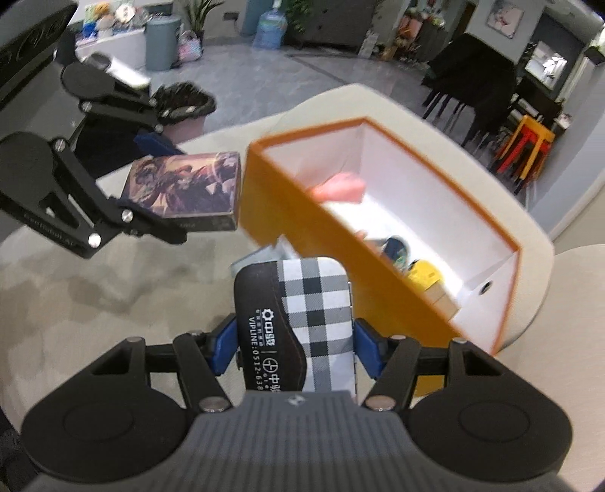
i need the depth for the plaid case at (x=299, y=322)
Give it in mm.
116
which is nearer, the spot at pixel (x=284, y=363) or the spot at pixel (x=194, y=291)
spot at pixel (x=284, y=363)
What distance separates the spot at pixel (x=332, y=290) from the camera? Give it in mm.
118
Where along the depth axis is the spot at pixel (x=382, y=355), counting from the camera? Give it in mm.
91
Can you tell me whether the spot at pixel (x=412, y=38) or the spot at pixel (x=371, y=82) is closer to the camera?
spot at pixel (x=371, y=82)
Find the depth of the spot at pixel (x=203, y=288). Give it in mm.
279
